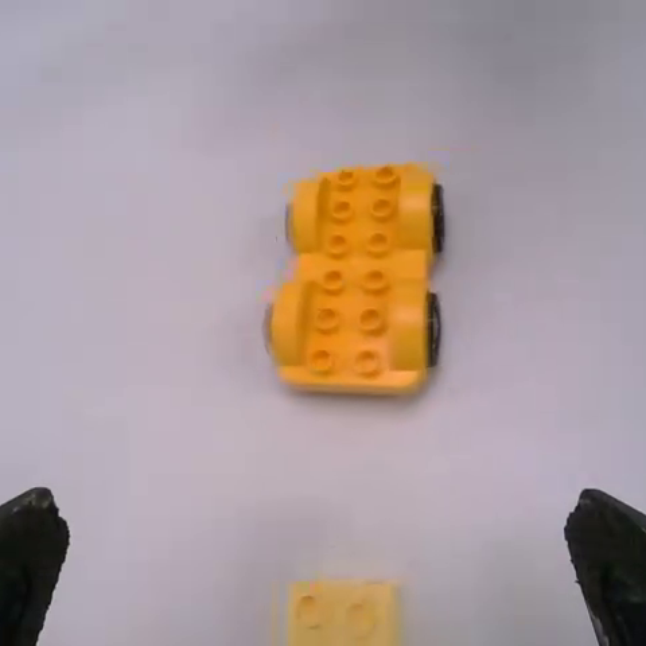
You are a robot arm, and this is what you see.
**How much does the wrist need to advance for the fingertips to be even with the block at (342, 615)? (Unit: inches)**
Around 1.2in to go.

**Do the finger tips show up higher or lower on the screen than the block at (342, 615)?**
In the 2D image, the finger tips appear higher than the block at (342, 615).

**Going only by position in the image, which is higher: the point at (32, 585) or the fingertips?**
The fingertips are higher in the image.

